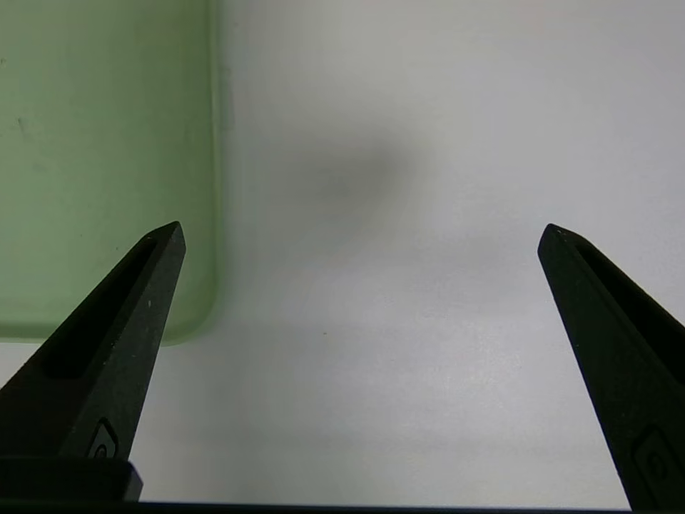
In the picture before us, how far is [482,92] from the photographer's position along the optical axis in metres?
0.235

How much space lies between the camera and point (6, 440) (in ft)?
0.208

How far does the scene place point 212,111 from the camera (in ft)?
0.767

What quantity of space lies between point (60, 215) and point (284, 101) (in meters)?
0.133

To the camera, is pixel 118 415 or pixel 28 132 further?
pixel 28 132

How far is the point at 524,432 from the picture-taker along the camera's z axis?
0.247 m

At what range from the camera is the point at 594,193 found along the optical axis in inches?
9.38

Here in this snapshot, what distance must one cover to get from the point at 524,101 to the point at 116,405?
22.7 centimetres

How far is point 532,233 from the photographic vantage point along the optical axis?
240 millimetres

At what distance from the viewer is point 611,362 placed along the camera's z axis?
0.095m

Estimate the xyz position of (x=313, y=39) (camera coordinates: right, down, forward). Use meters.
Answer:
(-0.015, -0.109, 0.233)

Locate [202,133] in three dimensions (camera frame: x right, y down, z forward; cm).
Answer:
(-7.2, -6.3, 23.5)

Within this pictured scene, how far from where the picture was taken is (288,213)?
0.240 m

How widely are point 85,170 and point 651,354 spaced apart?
0.823 feet

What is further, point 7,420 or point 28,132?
point 28,132

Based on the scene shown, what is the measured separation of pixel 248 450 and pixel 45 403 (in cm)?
19.8

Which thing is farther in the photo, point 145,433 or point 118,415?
point 145,433

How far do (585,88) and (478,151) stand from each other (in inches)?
2.35

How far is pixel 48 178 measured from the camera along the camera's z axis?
237mm

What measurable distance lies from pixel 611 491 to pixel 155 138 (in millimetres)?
302

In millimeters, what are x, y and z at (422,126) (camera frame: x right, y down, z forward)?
(40, -66, 237)
